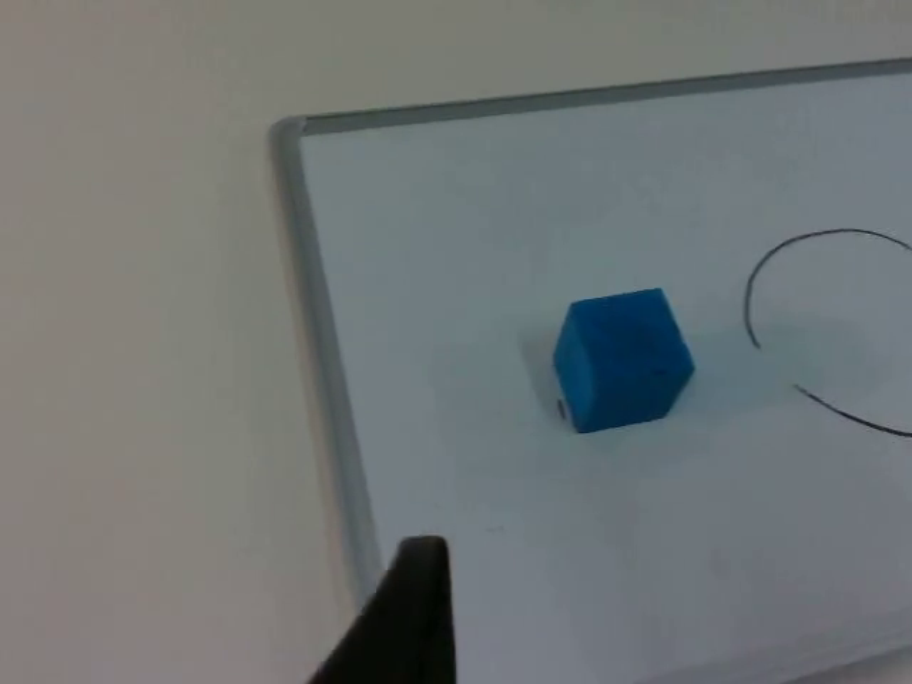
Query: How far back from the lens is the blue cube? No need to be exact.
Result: 412 mm.
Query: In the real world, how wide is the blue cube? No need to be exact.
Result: 68 mm.
